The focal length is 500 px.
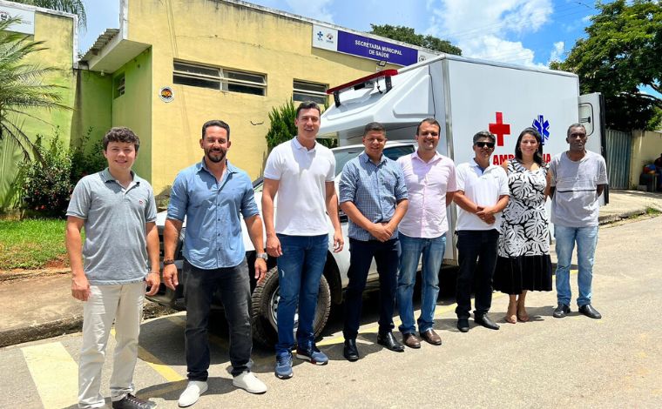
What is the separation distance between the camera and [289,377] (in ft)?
12.1

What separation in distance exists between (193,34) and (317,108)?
8.85m

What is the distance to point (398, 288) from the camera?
172 inches

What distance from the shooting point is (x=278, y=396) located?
3410 millimetres

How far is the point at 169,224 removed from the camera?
3344 mm

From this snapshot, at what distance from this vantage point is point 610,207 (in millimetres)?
13492

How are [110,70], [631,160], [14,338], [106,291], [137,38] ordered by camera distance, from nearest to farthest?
[106,291] < [14,338] < [137,38] < [110,70] < [631,160]

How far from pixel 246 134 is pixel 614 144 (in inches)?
523

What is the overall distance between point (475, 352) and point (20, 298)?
5.26 metres

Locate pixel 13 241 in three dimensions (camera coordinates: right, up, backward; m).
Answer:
(-5.22, -0.61, -8.15)

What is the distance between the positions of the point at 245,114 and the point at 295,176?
9066 millimetres

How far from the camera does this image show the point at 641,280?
21.0ft

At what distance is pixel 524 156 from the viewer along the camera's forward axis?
16.0ft

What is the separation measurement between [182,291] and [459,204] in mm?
2564

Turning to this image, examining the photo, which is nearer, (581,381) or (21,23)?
(581,381)

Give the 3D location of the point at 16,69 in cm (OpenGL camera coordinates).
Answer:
(-638, 275, -1004)

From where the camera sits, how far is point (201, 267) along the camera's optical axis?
334cm

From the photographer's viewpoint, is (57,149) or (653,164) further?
(653,164)

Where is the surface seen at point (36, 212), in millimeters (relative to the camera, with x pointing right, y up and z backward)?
(-6963, -195, -11695)

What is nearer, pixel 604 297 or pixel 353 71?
pixel 604 297

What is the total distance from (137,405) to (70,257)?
105 centimetres

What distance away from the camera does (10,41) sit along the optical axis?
10.3 meters

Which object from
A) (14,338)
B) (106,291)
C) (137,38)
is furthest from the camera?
(137,38)
